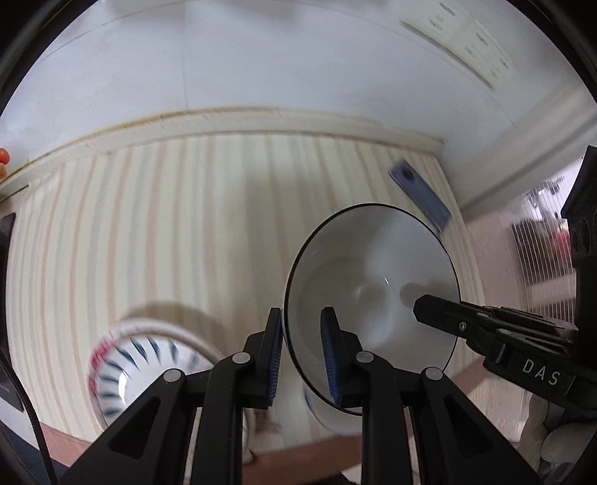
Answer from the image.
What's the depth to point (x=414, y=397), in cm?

6.2 centimetres.

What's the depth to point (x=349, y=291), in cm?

15.6 centimetres.

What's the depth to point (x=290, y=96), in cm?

30.5 centimetres.

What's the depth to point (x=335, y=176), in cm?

36.7 centimetres.

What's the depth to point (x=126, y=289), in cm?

23.3 centimetres.

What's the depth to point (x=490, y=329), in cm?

8.9 centimetres.

